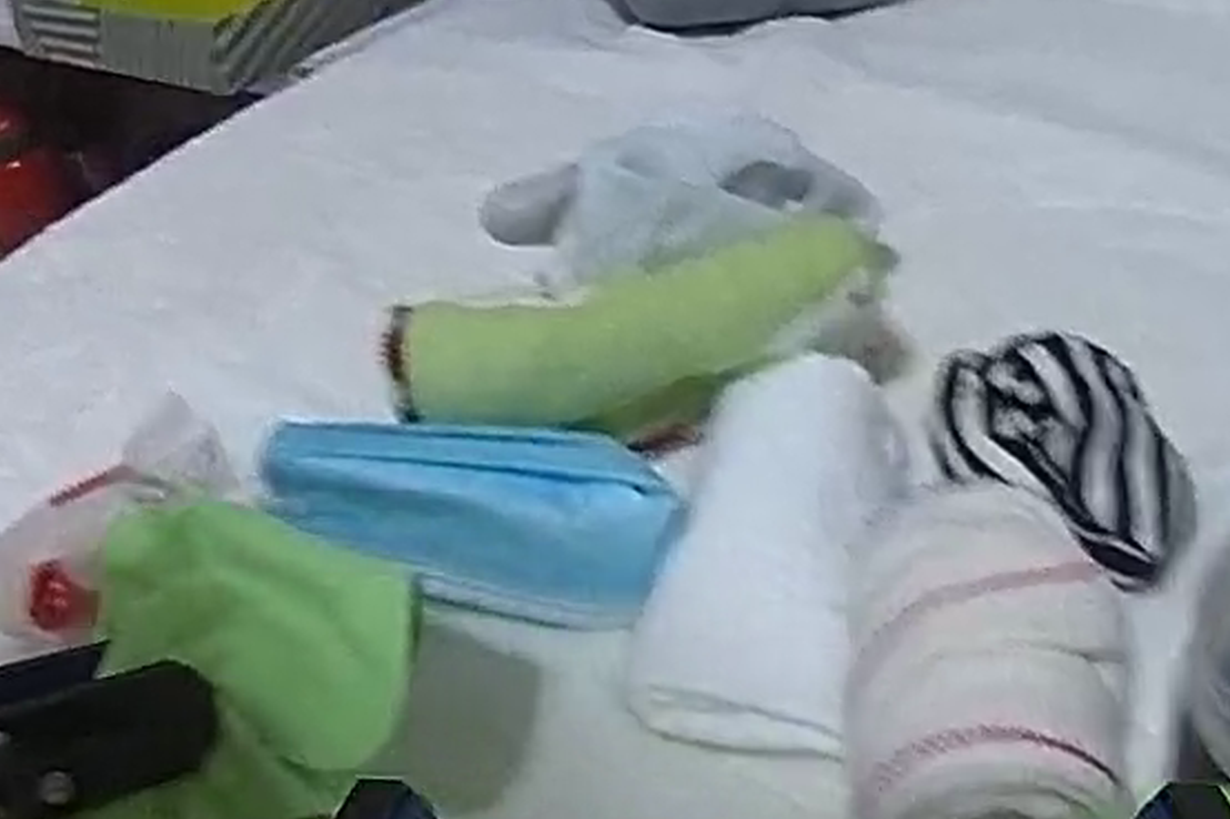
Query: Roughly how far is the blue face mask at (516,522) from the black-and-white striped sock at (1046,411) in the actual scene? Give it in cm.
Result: 11.7
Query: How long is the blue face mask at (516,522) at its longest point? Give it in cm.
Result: 8.4
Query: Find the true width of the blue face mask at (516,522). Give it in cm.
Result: 3.7
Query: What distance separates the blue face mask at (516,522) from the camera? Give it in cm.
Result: 26.9
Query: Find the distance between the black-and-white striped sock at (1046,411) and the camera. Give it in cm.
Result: 29.7
